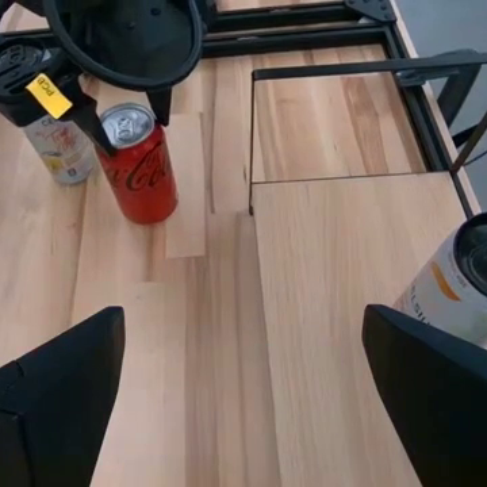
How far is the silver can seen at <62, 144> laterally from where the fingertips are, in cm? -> 16.3 centimeters left.
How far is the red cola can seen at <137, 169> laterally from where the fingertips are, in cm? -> 7.5 centimeters left.
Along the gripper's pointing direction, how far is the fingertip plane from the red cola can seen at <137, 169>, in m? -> 0.302 meters.
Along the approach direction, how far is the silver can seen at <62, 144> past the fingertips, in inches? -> 14.7 inches.
